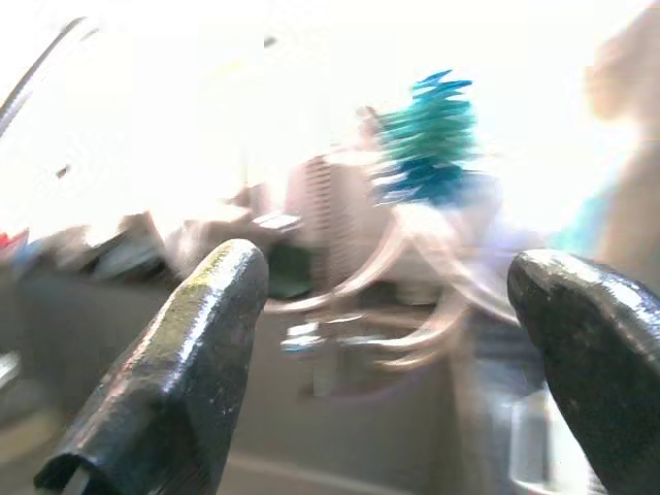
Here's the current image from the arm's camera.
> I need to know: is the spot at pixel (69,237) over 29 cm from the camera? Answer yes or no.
Yes.
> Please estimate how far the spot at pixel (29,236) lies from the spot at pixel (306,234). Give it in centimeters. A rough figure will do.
Straight line: 32 cm.
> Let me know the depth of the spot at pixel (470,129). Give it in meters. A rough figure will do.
I'd estimate 0.24 m.
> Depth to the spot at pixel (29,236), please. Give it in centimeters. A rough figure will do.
That's 47 cm.
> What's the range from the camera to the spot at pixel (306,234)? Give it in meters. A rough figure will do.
Roughly 0.43 m from the viewpoint.
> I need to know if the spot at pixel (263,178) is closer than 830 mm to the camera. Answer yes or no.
Yes.
